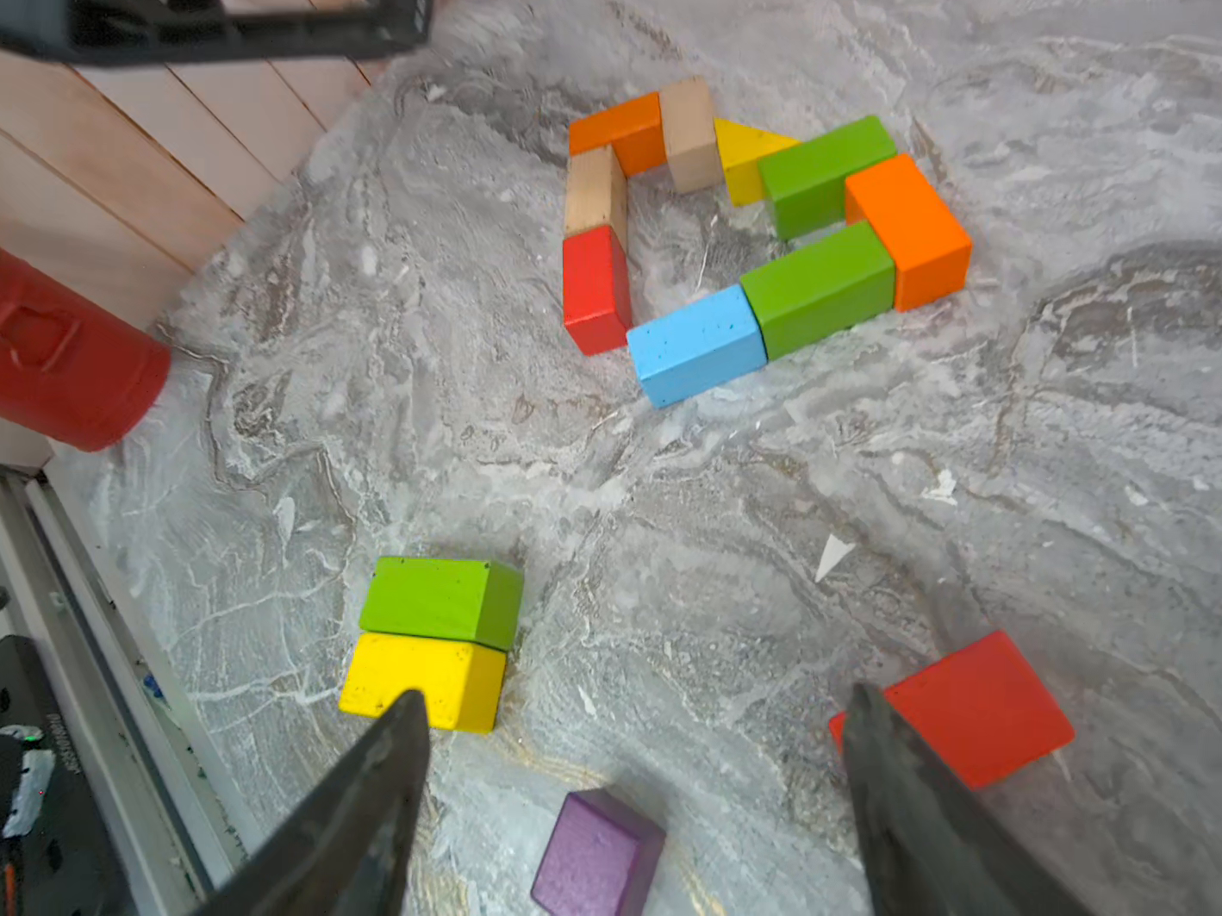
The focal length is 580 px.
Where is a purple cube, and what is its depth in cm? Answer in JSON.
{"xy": [596, 870], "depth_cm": 17.8}
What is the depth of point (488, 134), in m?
0.450
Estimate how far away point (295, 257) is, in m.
0.458
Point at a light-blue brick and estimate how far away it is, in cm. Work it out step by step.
Position in the image: (694, 346)
Edges: (637, 371), (756, 323)
Apparent span = √((756 − 637)² + (371 − 323)²) = 128 px
True span ≈ 5.7 cm
Distance from the camera = focal length × true span ÷ apparent span = 580 × 5.7 ÷ 128 = 25.8 cm
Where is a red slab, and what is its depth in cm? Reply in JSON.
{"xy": [975, 702], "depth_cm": 16.7}
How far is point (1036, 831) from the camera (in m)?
0.171
